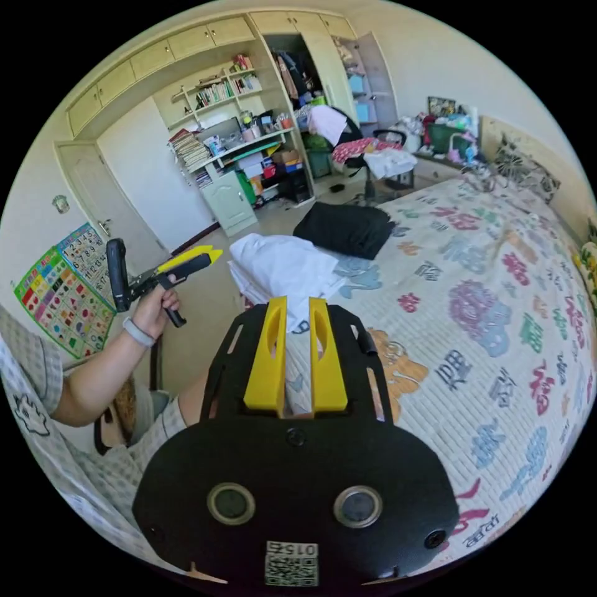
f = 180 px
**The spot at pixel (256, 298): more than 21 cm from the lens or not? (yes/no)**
yes

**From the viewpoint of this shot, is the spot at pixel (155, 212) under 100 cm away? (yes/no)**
no

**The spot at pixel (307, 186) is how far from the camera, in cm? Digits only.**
171.5

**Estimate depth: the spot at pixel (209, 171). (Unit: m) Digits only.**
1.290

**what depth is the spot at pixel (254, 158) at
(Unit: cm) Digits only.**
150.3

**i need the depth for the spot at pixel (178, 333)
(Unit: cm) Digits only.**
122.7

